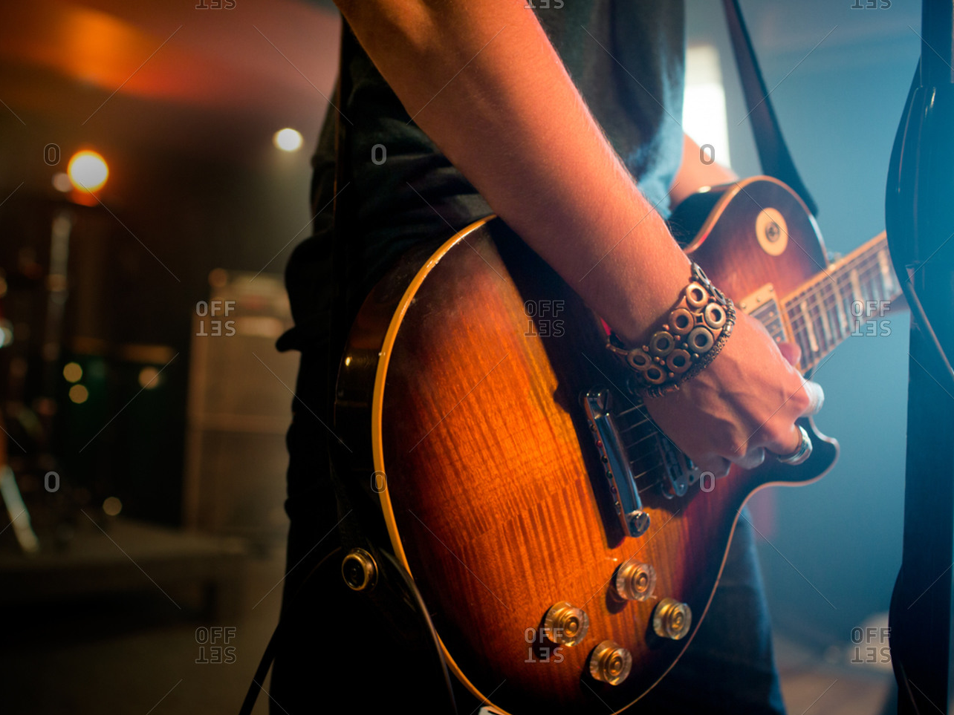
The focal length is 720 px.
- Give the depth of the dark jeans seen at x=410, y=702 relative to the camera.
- 47.1 cm
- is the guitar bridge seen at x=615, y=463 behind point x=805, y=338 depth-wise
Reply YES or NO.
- NO
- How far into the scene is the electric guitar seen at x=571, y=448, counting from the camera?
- 47.1 cm
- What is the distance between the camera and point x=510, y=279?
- 45.6 cm
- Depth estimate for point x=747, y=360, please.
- 49.4 cm
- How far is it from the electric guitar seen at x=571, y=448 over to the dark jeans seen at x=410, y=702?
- 19.7 cm
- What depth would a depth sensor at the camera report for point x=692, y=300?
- 47.5 cm
